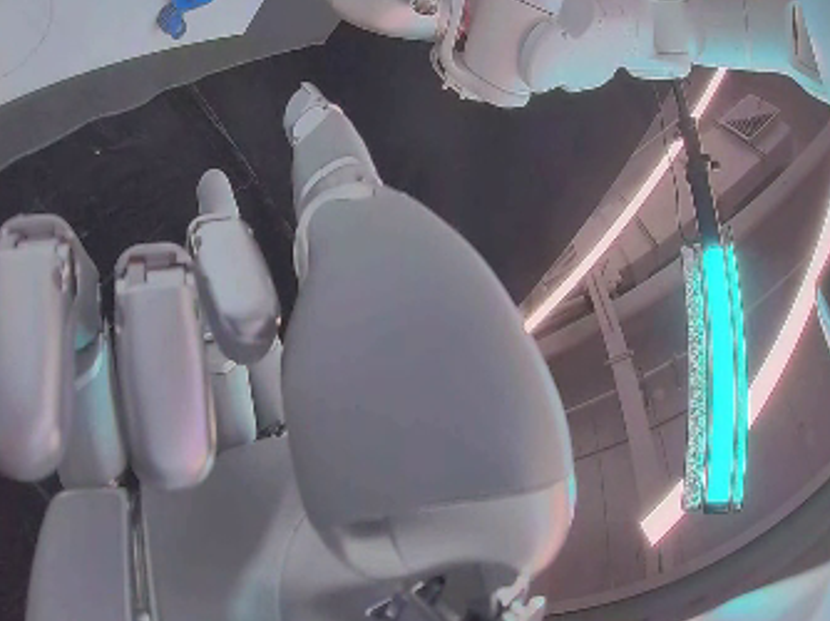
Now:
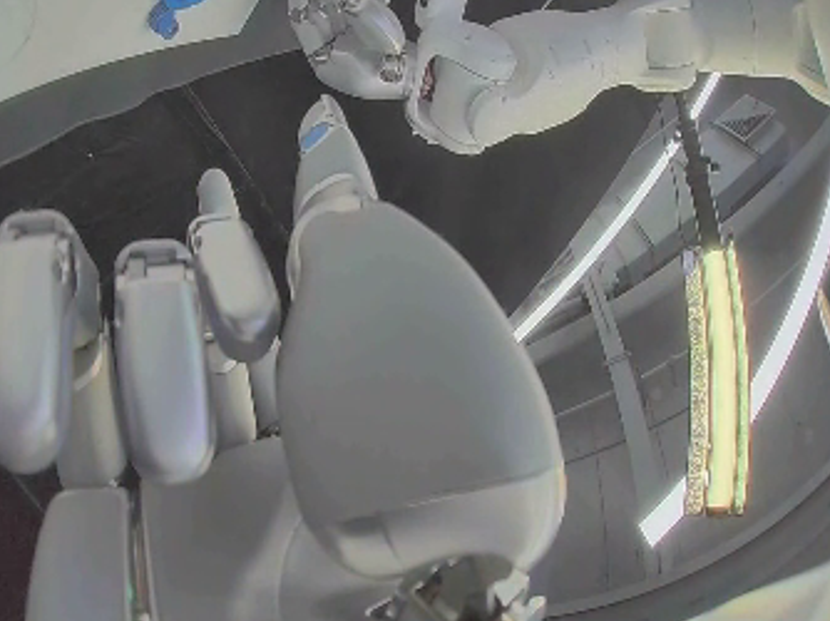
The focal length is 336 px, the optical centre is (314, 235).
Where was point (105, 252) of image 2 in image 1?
[108, 251]
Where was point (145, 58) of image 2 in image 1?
[152, 57]
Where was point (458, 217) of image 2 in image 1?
[460, 214]
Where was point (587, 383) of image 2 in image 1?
[590, 382]
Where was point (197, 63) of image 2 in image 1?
[203, 62]
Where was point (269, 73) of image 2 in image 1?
[273, 71]
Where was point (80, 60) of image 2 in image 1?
[93, 59]
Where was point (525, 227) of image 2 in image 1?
[527, 224]
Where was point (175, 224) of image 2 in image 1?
[177, 223]
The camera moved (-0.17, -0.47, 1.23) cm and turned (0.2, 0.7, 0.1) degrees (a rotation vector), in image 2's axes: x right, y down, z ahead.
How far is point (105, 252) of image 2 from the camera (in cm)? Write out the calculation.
Match in image 1: (108, 251)
Lens distortion: too large to triangulate
Depth by eye ~ 65.0 cm
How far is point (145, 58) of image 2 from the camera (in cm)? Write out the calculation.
Match in image 1: (152, 57)
Lens distortion: too large to triangulate
Depth by eye ~ 27.7 cm
